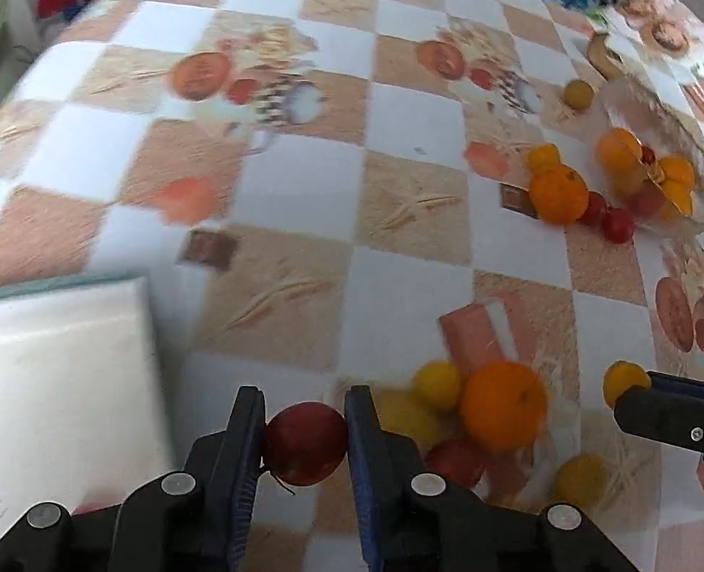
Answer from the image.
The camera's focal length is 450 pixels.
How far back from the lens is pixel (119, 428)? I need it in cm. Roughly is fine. 15 cm.
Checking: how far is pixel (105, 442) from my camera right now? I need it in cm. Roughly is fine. 15 cm.
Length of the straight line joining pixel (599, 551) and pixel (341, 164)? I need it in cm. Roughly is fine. 21 cm.
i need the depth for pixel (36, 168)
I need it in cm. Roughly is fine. 20 cm.
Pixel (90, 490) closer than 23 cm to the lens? Yes.
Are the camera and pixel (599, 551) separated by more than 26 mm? Yes.
